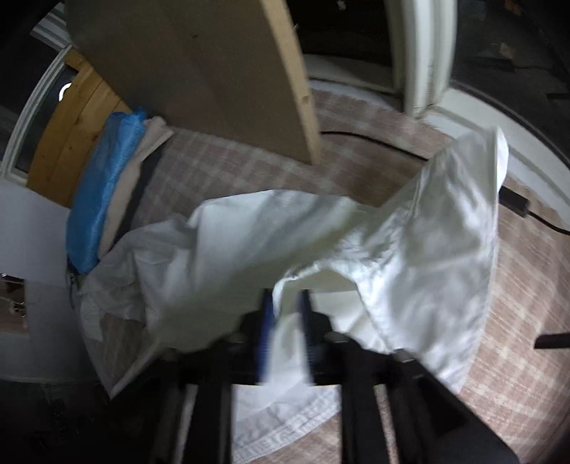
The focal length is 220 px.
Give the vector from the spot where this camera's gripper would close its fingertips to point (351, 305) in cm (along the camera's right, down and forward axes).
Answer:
(4.6, 1.2, 1.7)

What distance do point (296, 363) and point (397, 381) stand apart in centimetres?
11.3

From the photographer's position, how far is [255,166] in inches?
9.05

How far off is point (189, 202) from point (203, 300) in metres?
0.127

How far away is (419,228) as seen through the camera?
140 mm

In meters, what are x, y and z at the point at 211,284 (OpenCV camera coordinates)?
(-0.071, 0.045, 0.204)

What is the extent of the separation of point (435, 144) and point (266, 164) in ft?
0.577

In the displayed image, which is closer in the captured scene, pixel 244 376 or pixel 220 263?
pixel 244 376

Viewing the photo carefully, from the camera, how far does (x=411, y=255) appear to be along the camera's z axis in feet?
0.463

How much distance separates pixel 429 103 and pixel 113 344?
22.99 inches

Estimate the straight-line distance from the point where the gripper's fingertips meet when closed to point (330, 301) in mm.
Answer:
40

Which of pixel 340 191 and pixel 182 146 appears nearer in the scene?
pixel 340 191

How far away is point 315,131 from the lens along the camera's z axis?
180 mm

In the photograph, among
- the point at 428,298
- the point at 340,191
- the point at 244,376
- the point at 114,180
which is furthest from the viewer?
the point at 114,180

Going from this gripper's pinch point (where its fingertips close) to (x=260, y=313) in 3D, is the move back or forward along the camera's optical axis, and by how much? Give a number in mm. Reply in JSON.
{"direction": "back", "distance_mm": 35}

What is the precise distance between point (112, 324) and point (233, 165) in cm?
34.8

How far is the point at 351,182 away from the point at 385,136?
0.062 m

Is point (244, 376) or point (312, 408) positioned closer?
point (244, 376)

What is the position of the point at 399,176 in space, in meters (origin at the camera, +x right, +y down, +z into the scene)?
(0.102, -0.054, 0.170)

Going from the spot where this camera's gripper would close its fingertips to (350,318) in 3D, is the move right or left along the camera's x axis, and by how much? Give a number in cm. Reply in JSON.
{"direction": "right", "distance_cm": 4.6}

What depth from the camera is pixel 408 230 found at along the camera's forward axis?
0.143 m

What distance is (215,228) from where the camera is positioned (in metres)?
0.207

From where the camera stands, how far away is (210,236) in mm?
208

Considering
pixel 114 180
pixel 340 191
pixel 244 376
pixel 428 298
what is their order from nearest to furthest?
1. pixel 244 376
2. pixel 428 298
3. pixel 340 191
4. pixel 114 180

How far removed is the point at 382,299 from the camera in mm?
141

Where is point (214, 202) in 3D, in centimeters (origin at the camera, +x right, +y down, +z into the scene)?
(-7.0, -3.5, 20.9)

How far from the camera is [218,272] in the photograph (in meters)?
0.204
